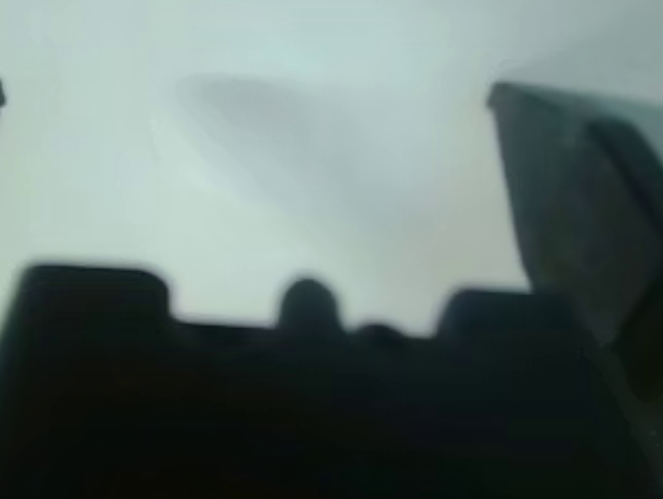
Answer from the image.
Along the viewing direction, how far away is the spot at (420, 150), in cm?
13.8 cm
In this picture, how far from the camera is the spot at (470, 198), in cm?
14.1 cm
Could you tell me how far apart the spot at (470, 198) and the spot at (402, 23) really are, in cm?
4.0 cm
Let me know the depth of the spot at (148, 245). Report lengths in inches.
6.8 in
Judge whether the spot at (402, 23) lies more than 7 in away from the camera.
no
